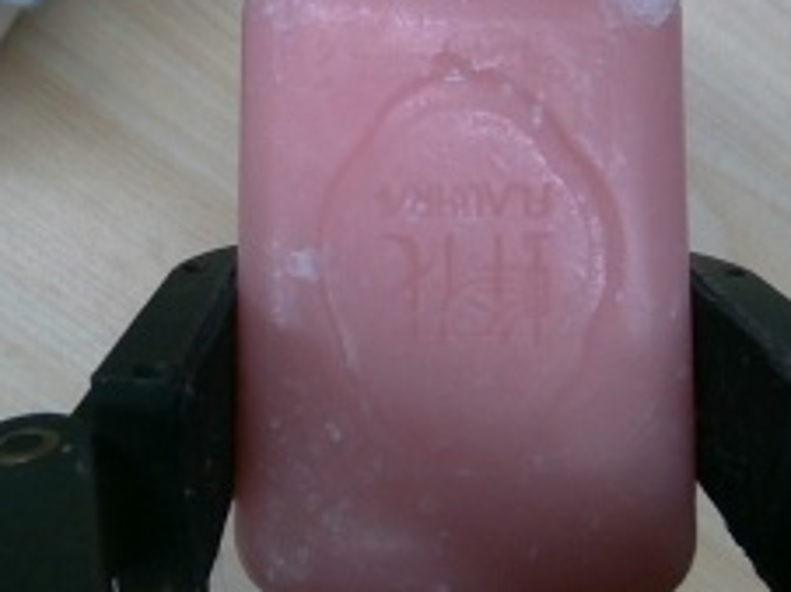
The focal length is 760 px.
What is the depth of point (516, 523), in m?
0.08
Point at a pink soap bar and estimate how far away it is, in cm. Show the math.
Position in the image: (467, 334)
Edges: (239, 276), (687, 276)
Span in pixels = 687 − 239 = 448 px
Physical span ≈ 5.0 cm
Distance from the camera = focal length × physical span / span in pixels = 760 × 5.0 / 448 = 8.5 cm
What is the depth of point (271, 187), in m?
0.09
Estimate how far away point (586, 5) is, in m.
0.08
